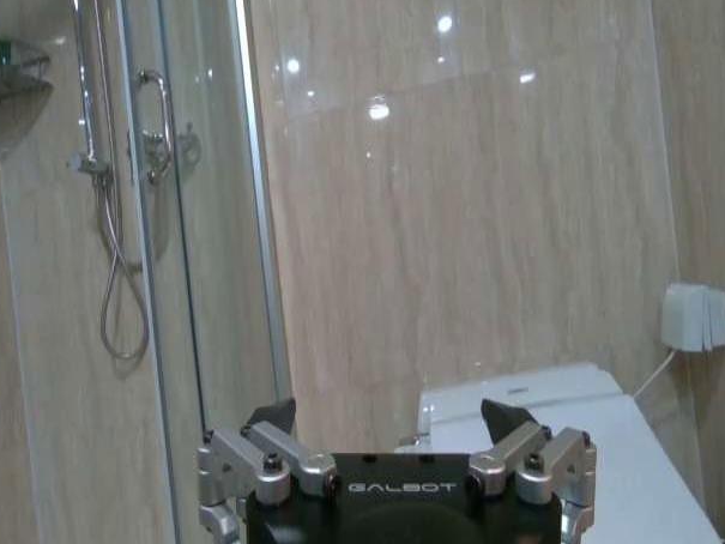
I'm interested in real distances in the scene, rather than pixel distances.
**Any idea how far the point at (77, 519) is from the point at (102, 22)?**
109.6 cm

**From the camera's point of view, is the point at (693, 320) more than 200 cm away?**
No

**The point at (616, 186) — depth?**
94.8 cm

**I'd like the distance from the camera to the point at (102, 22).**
118.7 cm

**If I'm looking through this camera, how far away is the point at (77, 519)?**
111.5 cm

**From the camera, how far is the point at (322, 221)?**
107.4 cm

